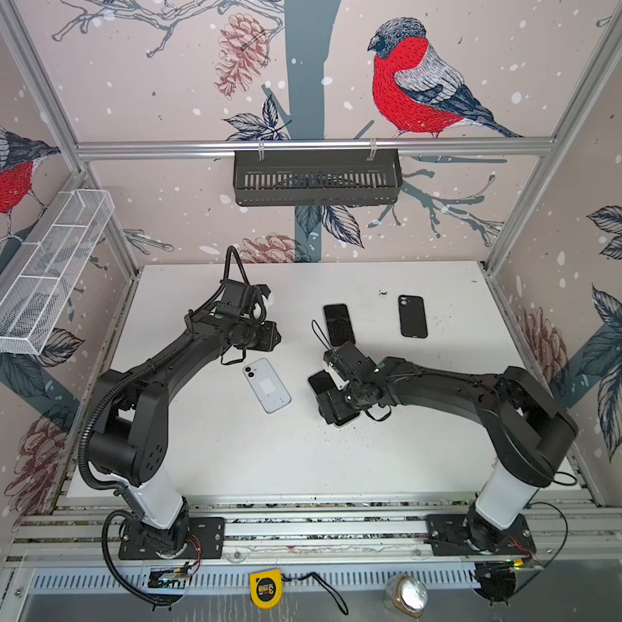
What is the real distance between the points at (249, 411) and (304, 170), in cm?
62.2
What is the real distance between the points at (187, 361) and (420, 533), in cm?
60.0
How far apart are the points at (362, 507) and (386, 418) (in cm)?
22.0
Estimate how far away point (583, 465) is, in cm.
88.6
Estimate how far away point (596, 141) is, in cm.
82.9
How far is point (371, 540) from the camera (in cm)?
75.3
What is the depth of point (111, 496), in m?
0.51
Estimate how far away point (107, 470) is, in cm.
48.4
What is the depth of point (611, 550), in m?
0.74
